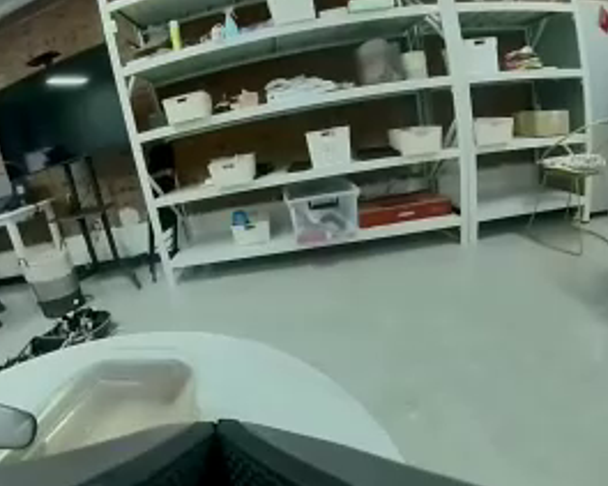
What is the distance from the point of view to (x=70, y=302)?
2089mm

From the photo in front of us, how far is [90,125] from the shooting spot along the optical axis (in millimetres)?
2142

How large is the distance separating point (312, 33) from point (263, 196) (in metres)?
1.32

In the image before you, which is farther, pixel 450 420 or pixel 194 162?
pixel 194 162

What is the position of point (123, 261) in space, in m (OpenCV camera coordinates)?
(-1.651, 0.171, 2.902)

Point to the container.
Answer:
[102, 392]

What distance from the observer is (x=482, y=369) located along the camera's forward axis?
131.7 cm

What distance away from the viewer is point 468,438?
103.5 cm

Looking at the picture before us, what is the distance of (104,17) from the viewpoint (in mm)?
1792

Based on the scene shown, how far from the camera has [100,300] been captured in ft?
7.50

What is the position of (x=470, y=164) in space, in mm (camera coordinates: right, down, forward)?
(1119, -509, 2276)

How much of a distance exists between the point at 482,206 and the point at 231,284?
6.370 feet

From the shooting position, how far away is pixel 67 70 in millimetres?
1987

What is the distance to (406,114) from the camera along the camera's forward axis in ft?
9.12

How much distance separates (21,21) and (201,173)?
228.6 cm

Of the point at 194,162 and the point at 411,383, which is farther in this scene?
the point at 194,162

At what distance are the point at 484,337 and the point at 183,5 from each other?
2.76 meters

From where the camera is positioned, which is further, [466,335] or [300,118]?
[300,118]
